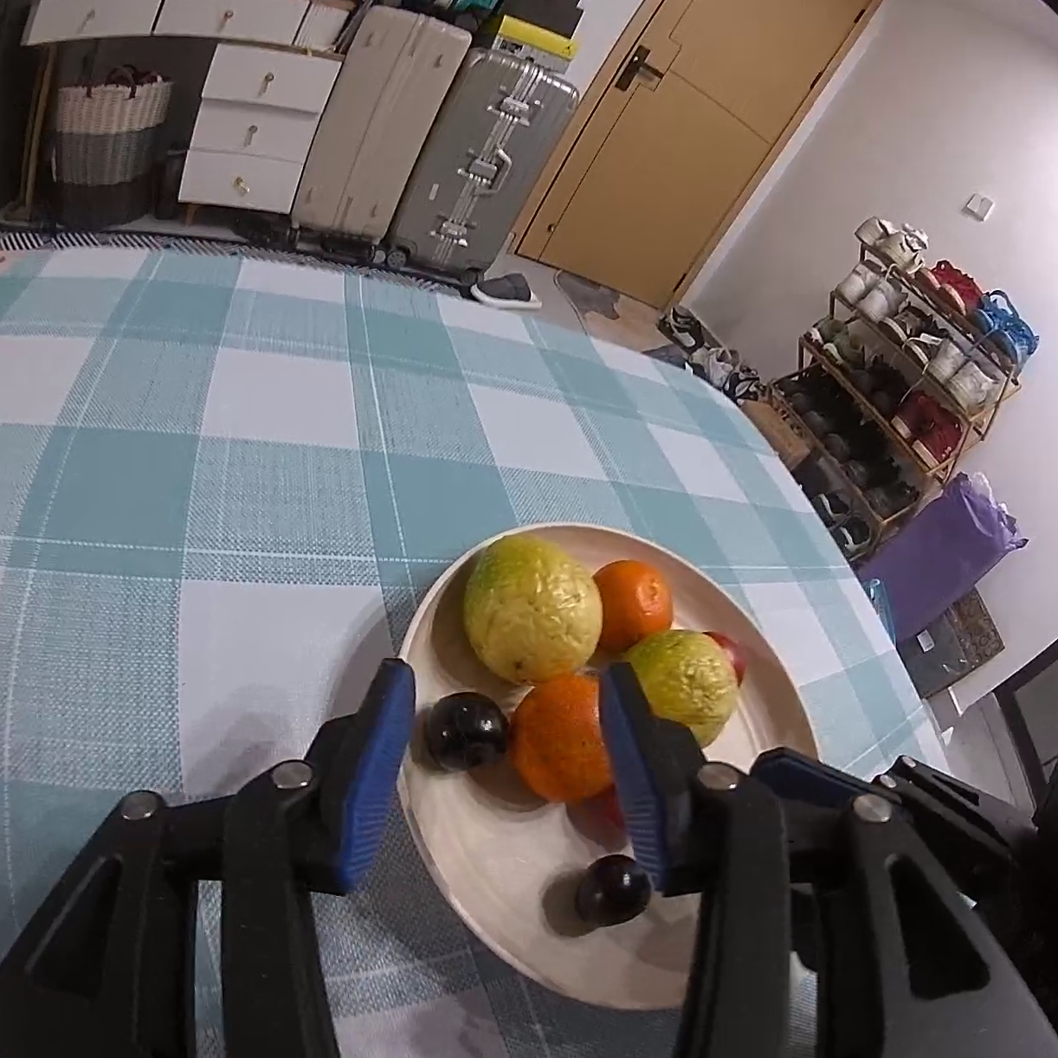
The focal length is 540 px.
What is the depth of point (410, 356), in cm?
31.1
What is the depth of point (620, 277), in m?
2.145
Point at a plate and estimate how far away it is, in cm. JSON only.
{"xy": [506, 854], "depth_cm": 14.8}
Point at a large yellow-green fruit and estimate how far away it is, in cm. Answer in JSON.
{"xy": [534, 616], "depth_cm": 16.6}
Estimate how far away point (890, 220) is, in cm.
136.6
